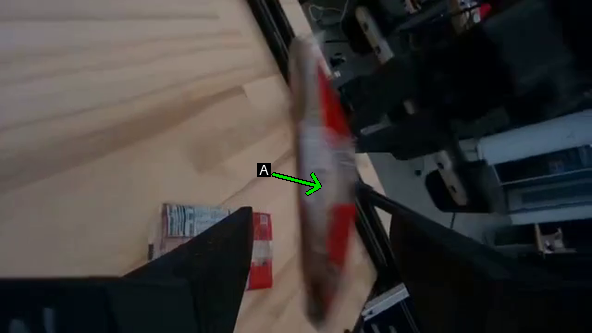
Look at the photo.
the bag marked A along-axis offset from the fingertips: 0.5 inches
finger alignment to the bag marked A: left by 0.1 inches, then up by 0.3 inches
